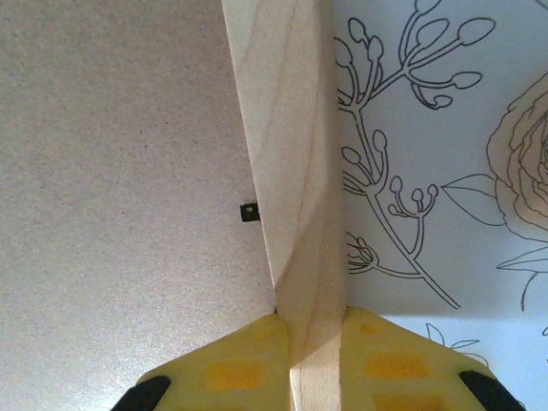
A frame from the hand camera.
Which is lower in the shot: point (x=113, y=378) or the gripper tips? Point (x=113, y=378).
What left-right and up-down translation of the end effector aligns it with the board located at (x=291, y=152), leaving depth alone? Left by 5 millimeters, up by 46 millimeters.
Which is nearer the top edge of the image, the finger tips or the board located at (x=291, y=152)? The board located at (x=291, y=152).
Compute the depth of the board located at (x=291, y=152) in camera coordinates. 76 millimeters.
